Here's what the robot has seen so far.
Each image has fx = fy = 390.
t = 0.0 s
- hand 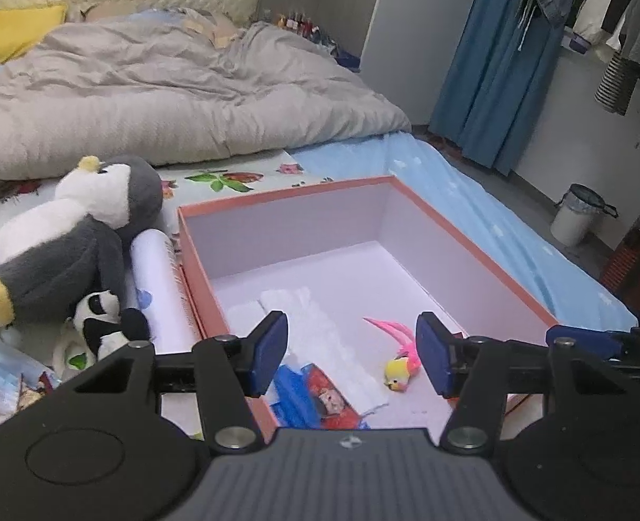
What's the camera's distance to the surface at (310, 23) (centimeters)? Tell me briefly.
Roughly 180.0 centimetres from the viewpoint.
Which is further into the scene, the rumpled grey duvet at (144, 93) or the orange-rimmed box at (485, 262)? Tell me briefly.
The rumpled grey duvet is more distant.
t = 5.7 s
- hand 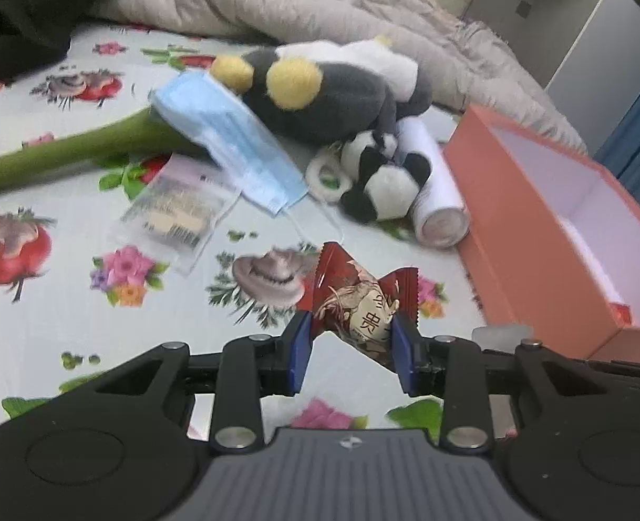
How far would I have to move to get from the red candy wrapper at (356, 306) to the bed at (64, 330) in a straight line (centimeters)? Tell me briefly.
They're about 19.6 centimetres apart.
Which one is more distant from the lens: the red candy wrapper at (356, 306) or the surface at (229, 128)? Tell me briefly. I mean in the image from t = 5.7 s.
The surface at (229, 128), I'd say.
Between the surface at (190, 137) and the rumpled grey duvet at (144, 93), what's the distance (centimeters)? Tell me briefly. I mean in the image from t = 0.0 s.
Best guess: 14.9 centimetres.
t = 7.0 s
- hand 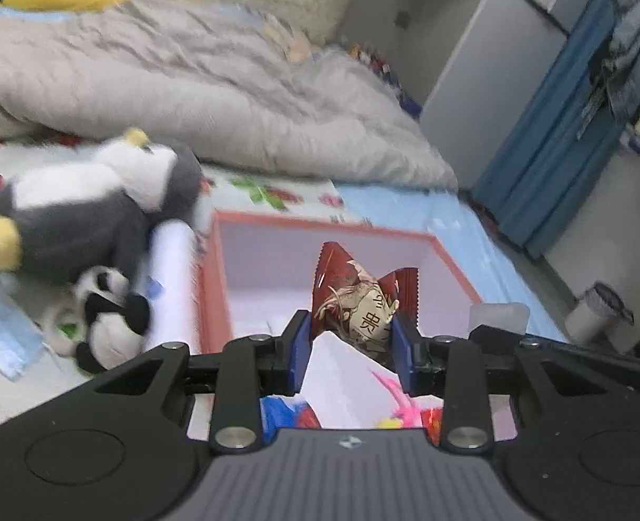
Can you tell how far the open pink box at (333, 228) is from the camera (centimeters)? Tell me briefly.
Around 47.1 centimetres.
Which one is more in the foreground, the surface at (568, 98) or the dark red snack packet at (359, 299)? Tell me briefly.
The closer one is the dark red snack packet at (359, 299).
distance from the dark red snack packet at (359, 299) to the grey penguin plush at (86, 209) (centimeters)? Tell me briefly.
Close to 32.1 centimetres.
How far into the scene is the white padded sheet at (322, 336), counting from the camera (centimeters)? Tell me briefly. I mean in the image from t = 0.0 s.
45.9 centimetres from the camera.
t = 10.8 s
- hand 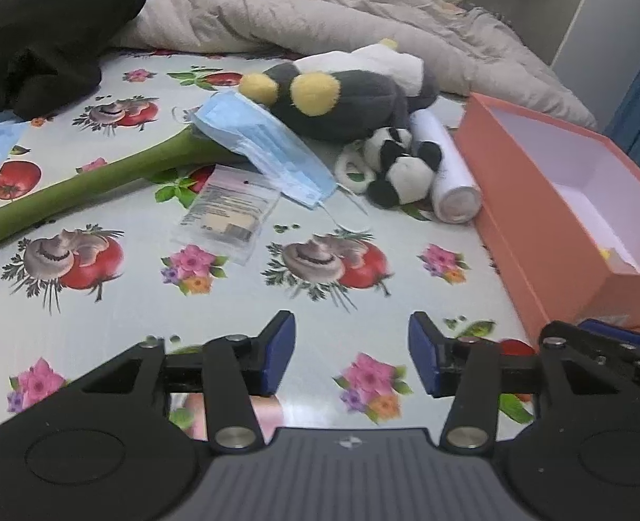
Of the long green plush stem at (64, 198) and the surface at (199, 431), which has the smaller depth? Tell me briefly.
Looks like the surface at (199, 431).
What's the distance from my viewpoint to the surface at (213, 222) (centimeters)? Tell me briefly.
Roughly 37.2 centimetres.
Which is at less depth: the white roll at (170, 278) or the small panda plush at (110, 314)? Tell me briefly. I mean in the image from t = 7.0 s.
The small panda plush is the nearer one.
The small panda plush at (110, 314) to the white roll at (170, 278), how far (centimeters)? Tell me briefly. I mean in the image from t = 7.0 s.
Approximately 8.2 centimetres.
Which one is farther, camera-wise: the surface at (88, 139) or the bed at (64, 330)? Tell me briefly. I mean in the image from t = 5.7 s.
The surface at (88, 139) is farther.
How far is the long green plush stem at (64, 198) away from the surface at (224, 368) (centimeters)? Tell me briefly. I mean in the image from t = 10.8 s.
That's roughly 34.0 centimetres.
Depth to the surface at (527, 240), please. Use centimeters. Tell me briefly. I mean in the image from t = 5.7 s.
Roughly 31.9 centimetres from the viewpoint.
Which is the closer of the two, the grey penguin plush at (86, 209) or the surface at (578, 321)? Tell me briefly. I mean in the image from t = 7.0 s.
That's the grey penguin plush at (86, 209).
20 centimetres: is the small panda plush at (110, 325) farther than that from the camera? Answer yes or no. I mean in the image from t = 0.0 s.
Yes.
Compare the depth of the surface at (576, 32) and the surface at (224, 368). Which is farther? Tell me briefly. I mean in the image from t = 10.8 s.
The surface at (576, 32) sits farther back.
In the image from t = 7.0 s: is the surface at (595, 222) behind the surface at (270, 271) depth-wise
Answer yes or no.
Yes.
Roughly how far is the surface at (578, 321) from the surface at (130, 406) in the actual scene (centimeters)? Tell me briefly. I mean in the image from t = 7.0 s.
Around 219.2 centimetres, point to point.
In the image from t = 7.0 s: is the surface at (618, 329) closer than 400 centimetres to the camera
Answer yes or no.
Yes.
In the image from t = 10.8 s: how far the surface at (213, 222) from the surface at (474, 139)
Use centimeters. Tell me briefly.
About 34.6 centimetres.
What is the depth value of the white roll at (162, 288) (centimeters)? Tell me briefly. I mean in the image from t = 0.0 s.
The white roll at (162, 288) sits about 40.3 centimetres away.
